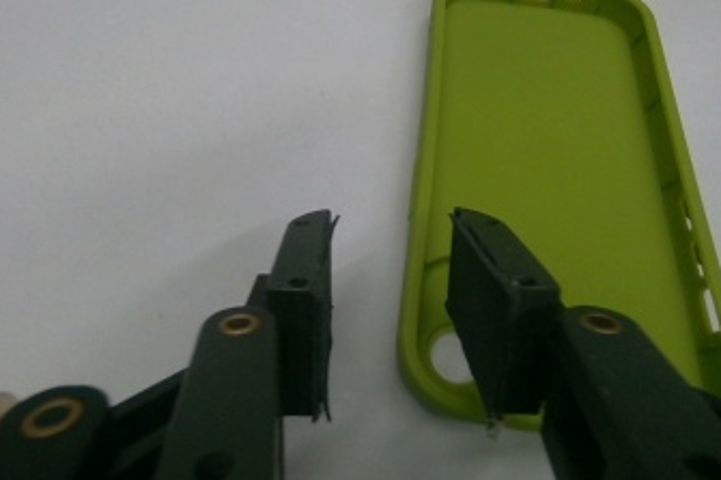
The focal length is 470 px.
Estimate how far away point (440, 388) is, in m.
0.10
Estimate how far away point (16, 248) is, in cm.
12.6
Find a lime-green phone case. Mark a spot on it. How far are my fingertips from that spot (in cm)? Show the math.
Where the fingertips would meet: at (385, 252), depth: about 11.4 cm
Lime-green phone case: at (552, 151), depth: about 14.6 cm
Ahead = object depth - fingertip depth = 14.6 - 11.4 = 3.2 cm
Right of the fingertips: about 5.5 cm
Down from the fingertips: about -2.9 cm
Distance = sqrt(ahead^2 + right^2 + down^2) = sqrt(3.2^2 + 5.5^2 + (-2.9)^2) = 7.0 cm
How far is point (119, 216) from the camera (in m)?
0.13
